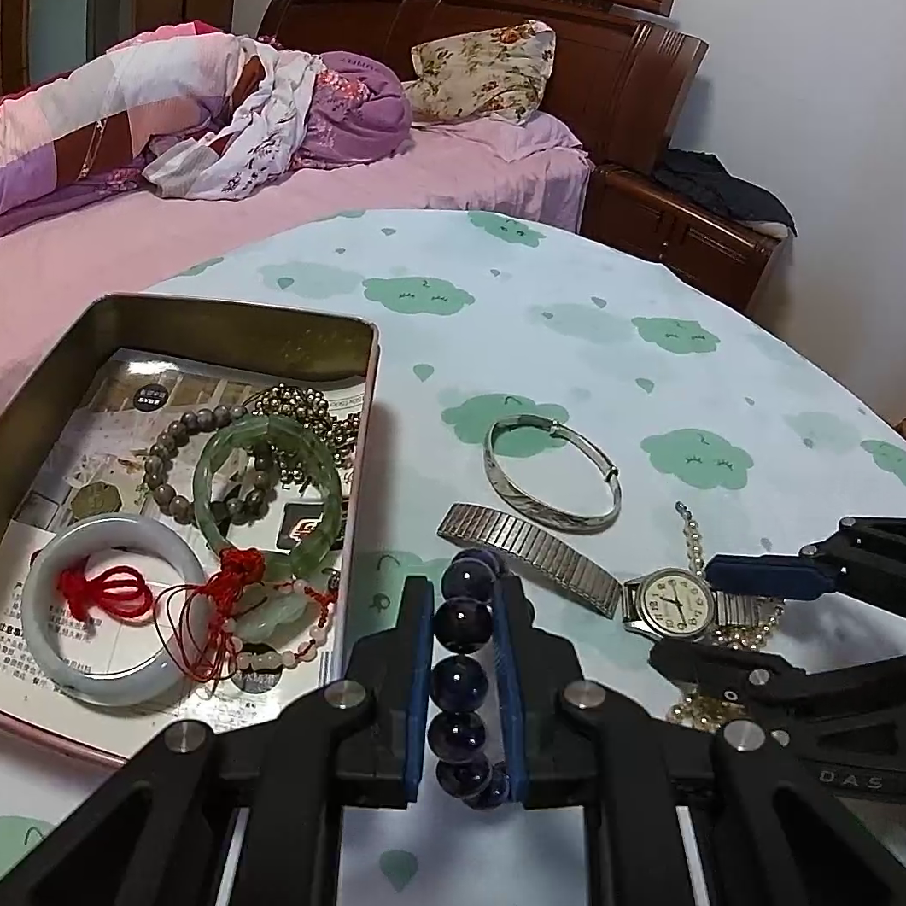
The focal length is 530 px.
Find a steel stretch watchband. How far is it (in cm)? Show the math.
Location: (469, 525)
Edge pixels: (448, 511), (620, 595)
Apparent size = √((620 - 448)² + (595 - 511)²) = 191 px
Actual size ≈ 7.8 cm
Distance from the camera = focal length × actual size / apparent size = 530 × 7.8 / 191 = 21.6 cm
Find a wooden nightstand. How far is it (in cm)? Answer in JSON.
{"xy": [640, 217], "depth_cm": 124.1}
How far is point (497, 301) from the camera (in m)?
0.336
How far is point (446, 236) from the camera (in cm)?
38.0
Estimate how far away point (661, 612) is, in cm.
19.1
